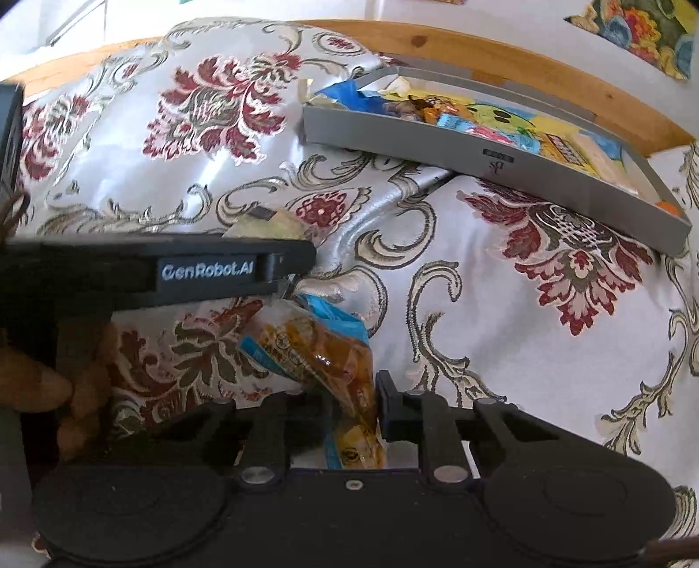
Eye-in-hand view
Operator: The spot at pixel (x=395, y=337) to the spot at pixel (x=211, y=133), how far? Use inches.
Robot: 9.7 inches
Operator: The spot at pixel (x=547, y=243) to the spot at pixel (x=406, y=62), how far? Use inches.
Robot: 14.9 inches
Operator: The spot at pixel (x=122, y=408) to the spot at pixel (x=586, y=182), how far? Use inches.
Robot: 12.7 inches
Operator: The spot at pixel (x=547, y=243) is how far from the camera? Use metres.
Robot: 0.189 metres
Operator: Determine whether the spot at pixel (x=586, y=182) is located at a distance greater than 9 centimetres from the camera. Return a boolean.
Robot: true
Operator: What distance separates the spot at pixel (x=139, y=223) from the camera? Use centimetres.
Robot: 20.8 centimetres
